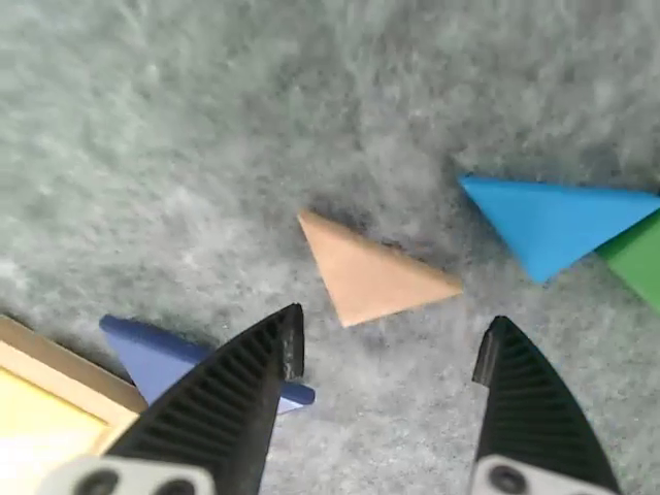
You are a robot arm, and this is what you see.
**The spot at (238, 87) — depth? Tell me briefly.**
Roughly 11.2 centimeters from the viewpoint.

**Is the spot at (591, 293) more than 9 centimeters from where the picture was taken? Write 1 for yes and 0 for no.**
1

**the camera and the spot at (358, 233) less than 20 centimeters apart? Write 1 for yes and 0 for no.**
1

**Estimate the extra distance from the camera to the spot at (603, 400) compared with the spot at (373, 258). Tell me briefly.**
Looks like 2.8 centimeters.

**Distance of the spot at (430, 236) from the lens? Tell me briefly.**
Approximately 12.6 centimeters.

**The spot at (238, 87) and the spot at (373, 258): distance? Tell me briefly.**
Around 5.3 centimeters, point to point.

**Give me the range from the camera to the spot at (613, 298). Tell me briefly.**
That's 12.9 centimeters.

**Taking depth into account, what's the distance between the spot at (591, 293) and the spot at (358, 233)? Tell me briefly.**
Estimated: 6.6 centimeters.

